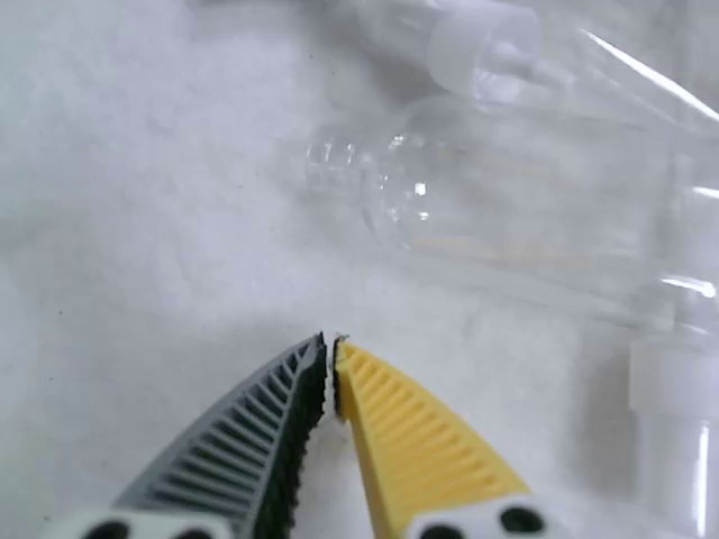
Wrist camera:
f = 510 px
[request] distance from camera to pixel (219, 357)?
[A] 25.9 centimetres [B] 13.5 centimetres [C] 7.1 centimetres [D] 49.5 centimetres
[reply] [B] 13.5 centimetres
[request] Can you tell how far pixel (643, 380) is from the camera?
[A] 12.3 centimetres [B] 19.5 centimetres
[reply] [A] 12.3 centimetres
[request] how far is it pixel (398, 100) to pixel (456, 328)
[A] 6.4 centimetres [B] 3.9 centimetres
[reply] [A] 6.4 centimetres
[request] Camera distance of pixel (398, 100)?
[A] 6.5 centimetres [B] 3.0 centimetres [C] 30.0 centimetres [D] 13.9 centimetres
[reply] [D] 13.9 centimetres
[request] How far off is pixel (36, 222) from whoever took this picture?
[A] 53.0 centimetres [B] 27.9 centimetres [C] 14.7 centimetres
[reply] [C] 14.7 centimetres
